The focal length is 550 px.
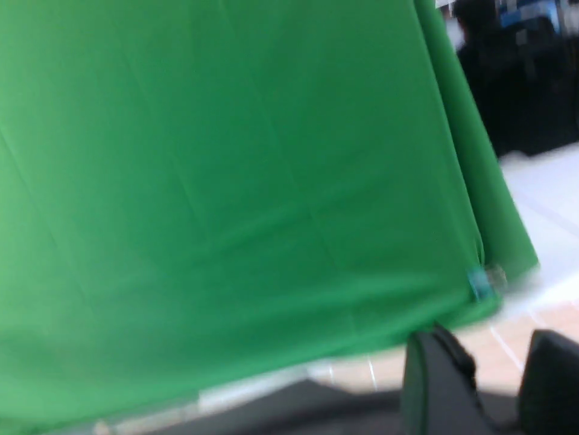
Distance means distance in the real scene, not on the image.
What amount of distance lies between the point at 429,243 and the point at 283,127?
22.4 cm

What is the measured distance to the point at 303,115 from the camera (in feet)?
2.089

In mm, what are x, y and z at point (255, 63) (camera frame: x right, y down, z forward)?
(-39, -175, 627)

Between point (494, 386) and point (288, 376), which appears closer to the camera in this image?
point (494, 386)

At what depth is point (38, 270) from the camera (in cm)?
73.3

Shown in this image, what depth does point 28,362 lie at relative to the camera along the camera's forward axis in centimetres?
77.8

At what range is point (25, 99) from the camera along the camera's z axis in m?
0.677

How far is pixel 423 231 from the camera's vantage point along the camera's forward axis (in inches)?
25.97

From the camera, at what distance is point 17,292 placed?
2.449 feet

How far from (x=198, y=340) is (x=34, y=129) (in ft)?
1.122

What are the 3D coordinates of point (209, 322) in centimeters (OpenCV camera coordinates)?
(-10.6, 14.0, 72.2)

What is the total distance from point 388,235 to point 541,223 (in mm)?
389

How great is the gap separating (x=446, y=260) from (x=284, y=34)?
324 mm

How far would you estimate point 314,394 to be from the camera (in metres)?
0.593

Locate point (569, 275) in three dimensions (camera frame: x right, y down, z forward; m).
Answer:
(0.351, 0.073, 0.697)

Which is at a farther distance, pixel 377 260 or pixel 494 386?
pixel 377 260

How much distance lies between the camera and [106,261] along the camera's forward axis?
0.715m

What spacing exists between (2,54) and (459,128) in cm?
55.4

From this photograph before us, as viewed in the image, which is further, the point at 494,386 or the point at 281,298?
the point at 281,298

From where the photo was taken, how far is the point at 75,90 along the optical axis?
2.180ft

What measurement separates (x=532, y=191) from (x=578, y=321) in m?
0.604
